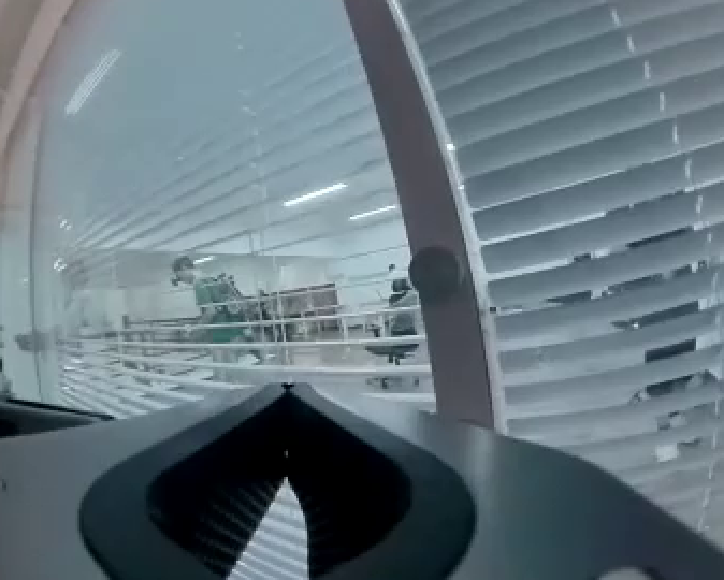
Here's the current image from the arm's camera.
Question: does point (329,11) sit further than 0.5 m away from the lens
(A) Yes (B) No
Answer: B

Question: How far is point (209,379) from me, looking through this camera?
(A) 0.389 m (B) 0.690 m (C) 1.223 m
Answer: A

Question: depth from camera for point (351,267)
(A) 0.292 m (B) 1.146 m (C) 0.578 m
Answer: A

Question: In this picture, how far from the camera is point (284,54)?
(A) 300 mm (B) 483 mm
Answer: A

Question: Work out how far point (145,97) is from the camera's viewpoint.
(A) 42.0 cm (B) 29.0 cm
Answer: A

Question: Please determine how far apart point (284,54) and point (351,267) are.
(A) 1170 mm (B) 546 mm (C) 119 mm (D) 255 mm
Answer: D

